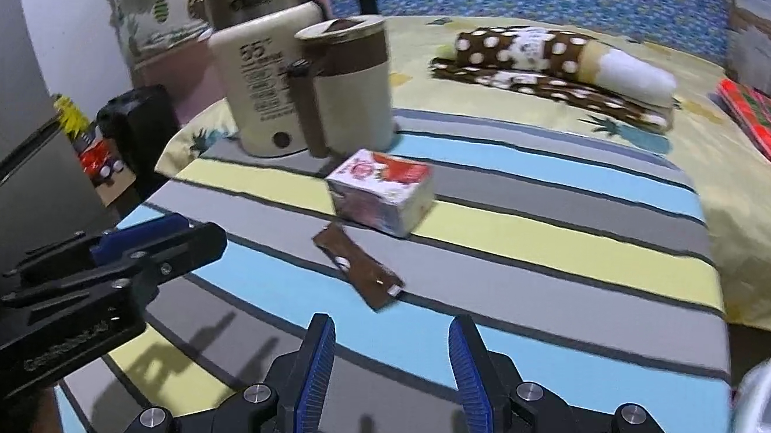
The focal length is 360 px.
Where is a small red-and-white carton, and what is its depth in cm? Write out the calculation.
Location: (380, 191)
Endpoints: (326, 179), (431, 206)
Span in the image = √((431 − 326)² + (206 − 179)²) = 108 px
True span ≈ 8.4 cm
Depth = focal length × true span ÷ span in the image = 360 × 8.4 ÷ 108 = 28.0 cm
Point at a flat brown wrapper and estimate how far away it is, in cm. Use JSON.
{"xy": [359, 267], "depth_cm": 23.4}
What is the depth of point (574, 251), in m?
0.231
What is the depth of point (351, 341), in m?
0.206
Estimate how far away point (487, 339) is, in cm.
19.4
